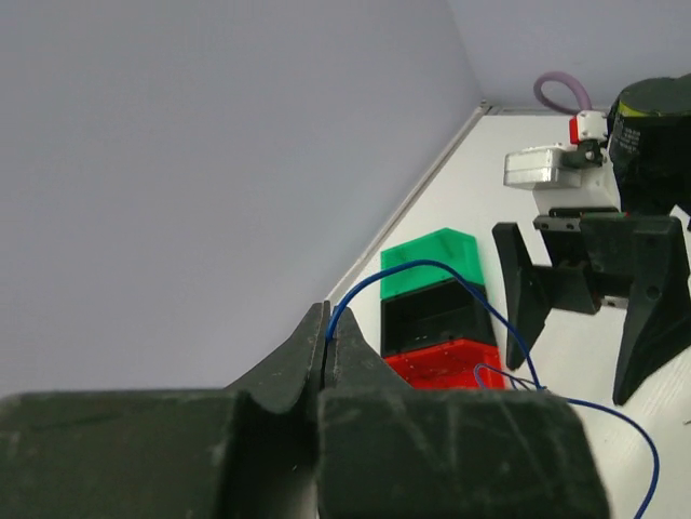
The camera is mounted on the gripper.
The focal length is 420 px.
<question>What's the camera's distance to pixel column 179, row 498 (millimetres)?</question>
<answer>I'd say 29 millimetres.</answer>
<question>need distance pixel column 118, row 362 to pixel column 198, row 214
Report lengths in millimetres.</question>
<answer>Looks like 289 millimetres.</answer>
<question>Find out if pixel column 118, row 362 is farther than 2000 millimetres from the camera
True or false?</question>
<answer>false</answer>
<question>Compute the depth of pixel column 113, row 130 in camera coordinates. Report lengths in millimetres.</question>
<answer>Looks like 614 millimetres.</answer>
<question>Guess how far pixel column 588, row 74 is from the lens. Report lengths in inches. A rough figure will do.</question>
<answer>It's 34 inches away.</answer>
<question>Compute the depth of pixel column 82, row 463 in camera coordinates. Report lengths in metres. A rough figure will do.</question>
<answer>Depth: 0.03 metres.</answer>
